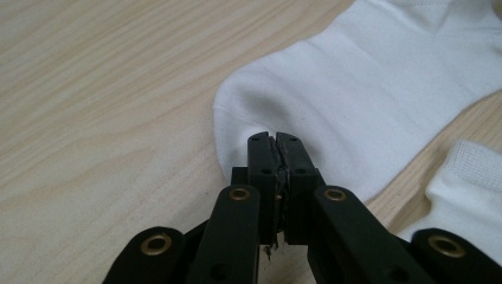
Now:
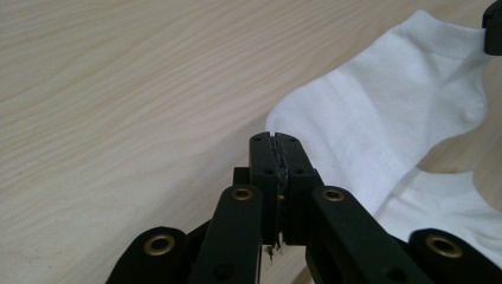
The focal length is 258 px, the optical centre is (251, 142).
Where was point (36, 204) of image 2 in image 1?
out of view
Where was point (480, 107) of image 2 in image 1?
out of view
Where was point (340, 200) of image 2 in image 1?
on the gripper
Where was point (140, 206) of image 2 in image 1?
[41, 236]
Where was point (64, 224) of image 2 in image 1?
out of view
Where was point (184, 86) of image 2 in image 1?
[124, 57]
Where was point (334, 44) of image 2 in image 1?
out of view
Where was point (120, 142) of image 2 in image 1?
[27, 142]
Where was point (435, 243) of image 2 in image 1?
on the gripper
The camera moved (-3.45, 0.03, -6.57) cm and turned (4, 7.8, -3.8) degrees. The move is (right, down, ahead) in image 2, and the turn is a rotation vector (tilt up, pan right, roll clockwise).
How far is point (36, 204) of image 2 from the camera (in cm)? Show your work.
In image 1: out of view, so can't triangulate
Estimated depth ≈ 14.7 cm
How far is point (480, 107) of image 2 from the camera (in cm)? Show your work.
In image 1: out of view, so can't triangulate
Estimated depth ≈ 16.2 cm
